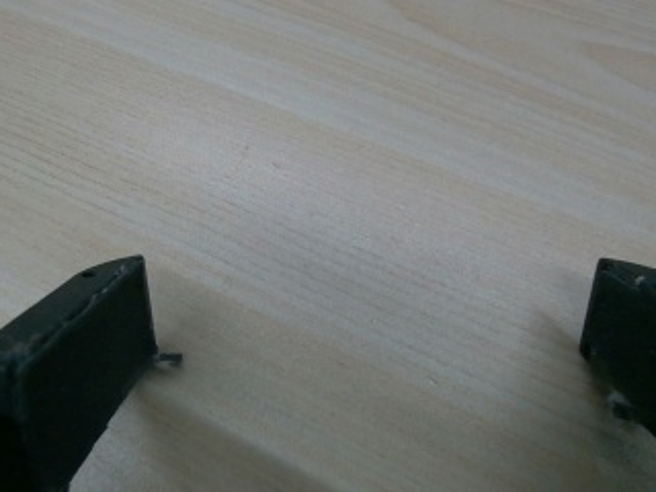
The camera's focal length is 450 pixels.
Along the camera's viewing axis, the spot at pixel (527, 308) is 10.7 centimeters out.
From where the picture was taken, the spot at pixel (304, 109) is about 13.5 centimeters away.
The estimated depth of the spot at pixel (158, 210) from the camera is 12.0 centimeters.
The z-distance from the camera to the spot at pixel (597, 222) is 11.8 centimeters.
